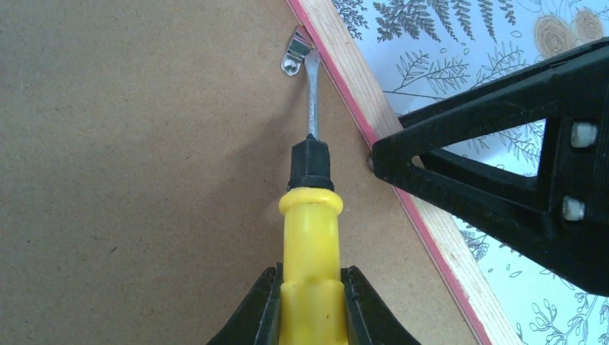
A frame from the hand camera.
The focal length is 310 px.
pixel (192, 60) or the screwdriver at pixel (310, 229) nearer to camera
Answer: It's the screwdriver at pixel (310, 229).
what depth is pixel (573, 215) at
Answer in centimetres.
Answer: It's roughly 8.5 centimetres from the lens.
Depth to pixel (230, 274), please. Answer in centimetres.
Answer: Estimated at 10.6 centimetres.
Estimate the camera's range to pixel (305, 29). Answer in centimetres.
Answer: About 12.9 centimetres.
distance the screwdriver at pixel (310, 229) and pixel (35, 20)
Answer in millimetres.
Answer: The distance is about 110 millimetres.
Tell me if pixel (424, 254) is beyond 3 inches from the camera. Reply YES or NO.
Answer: YES
